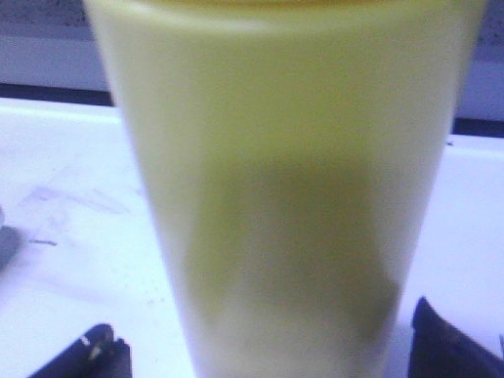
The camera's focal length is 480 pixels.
How far apart are the jaw tips and the cup?
[a] 2.5cm
[b] 4.1cm
[c] 11.1cm
[d] 6.8cm
d
